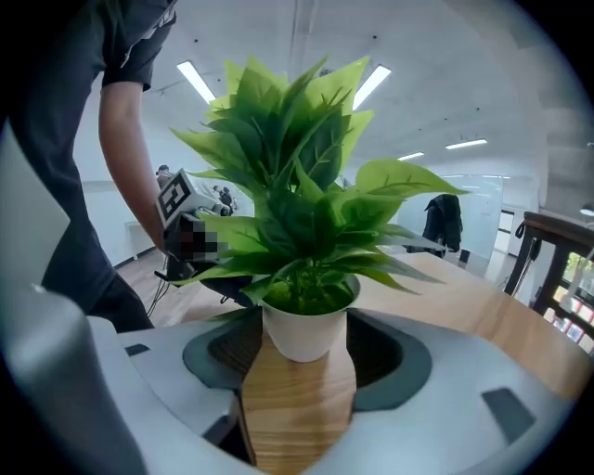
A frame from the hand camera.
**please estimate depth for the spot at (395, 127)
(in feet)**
10.8 feet.

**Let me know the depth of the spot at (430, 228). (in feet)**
4.3 feet.

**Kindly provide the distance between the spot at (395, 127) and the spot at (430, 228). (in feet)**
14.2 feet.

